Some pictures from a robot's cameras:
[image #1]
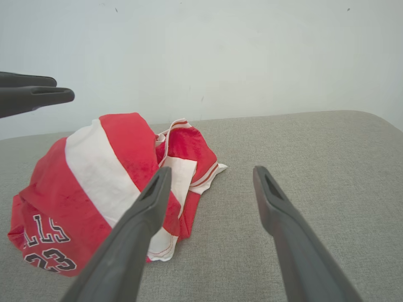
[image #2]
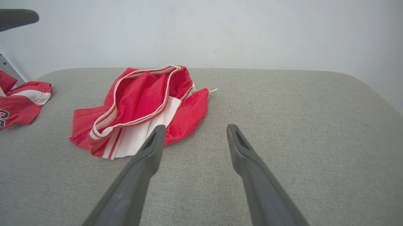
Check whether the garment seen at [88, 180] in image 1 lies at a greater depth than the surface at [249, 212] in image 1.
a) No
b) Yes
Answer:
a) No
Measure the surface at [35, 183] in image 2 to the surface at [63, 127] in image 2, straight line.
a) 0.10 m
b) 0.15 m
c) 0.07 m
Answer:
a) 0.10 m
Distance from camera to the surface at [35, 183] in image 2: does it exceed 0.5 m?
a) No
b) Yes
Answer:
a) No
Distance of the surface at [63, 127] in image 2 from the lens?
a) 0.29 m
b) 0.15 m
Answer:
a) 0.29 m
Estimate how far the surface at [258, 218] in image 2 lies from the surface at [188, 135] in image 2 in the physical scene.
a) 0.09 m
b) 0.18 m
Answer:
b) 0.18 m
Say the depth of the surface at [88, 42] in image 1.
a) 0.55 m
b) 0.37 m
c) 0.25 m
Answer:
a) 0.55 m
